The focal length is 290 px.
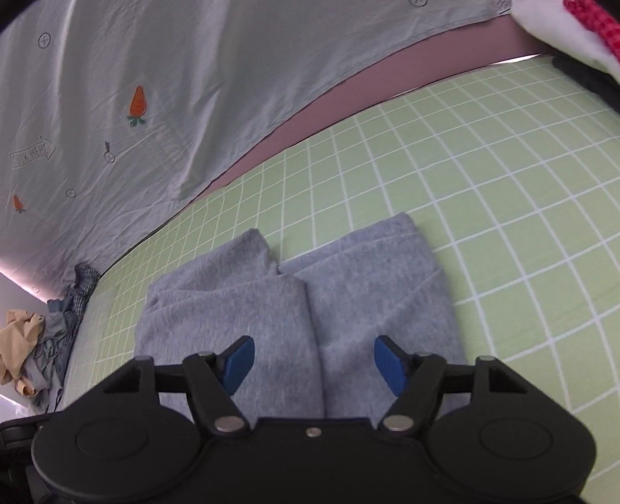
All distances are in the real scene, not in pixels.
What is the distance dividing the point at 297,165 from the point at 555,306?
12.97 inches

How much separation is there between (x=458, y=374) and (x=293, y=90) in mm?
405

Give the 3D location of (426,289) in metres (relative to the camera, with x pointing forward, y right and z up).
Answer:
(0.166, 0.067, -0.013)

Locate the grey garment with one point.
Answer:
(295, 310)

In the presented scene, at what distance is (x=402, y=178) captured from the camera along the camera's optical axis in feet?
0.83

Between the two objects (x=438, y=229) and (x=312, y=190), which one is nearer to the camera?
(x=438, y=229)

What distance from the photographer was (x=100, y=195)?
47.7 centimetres

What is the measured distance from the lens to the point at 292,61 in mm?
324

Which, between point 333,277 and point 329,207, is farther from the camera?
point 329,207

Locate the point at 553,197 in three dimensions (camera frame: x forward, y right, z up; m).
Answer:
(0.162, 0.182, 0.054)

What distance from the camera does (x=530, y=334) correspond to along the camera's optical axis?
134 mm

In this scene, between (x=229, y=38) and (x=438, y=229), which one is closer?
(x=438, y=229)

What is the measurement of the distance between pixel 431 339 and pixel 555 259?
0.340 ft

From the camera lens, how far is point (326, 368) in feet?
0.57

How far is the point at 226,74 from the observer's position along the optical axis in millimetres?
321

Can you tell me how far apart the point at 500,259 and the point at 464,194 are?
69mm

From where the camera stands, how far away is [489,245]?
177mm

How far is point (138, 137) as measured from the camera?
1.229 feet
